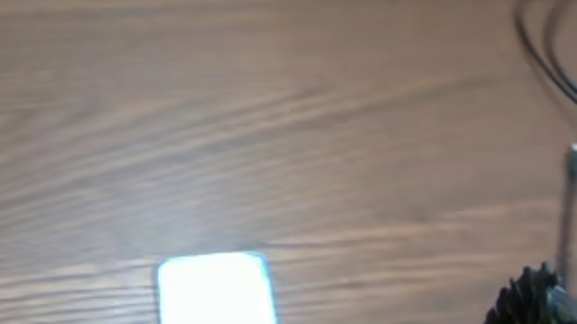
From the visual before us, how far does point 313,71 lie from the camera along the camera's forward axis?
1.685ft

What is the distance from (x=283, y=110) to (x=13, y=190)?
0.719 feet

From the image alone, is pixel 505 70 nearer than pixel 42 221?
No

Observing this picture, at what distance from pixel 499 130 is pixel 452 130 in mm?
47

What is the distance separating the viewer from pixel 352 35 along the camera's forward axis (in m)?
0.55

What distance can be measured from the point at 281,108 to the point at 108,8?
16.6cm

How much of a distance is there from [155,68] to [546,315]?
407mm

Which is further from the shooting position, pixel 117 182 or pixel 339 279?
pixel 339 279

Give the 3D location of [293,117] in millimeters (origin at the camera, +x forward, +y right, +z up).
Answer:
(490, 3, 37)

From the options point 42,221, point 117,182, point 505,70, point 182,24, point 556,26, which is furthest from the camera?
point 556,26

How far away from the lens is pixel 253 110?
47.9cm

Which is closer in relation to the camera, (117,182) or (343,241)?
(117,182)

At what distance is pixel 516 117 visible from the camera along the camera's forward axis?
22.43 inches

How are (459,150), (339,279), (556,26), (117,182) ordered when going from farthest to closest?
(556,26)
(459,150)
(339,279)
(117,182)

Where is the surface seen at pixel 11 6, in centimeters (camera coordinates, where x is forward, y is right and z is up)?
(43.8, -22.2, 12.5)

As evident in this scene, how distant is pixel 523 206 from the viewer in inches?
20.96

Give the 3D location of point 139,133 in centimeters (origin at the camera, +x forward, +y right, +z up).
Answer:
(43.7, -11.3, 2.1)

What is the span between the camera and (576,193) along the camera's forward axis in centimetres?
55.7

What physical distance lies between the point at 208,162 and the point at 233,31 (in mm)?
126

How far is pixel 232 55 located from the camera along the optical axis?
0.49m

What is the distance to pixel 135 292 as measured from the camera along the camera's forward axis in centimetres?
39.4

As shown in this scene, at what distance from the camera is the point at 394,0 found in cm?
57.9

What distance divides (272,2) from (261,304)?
0.27m
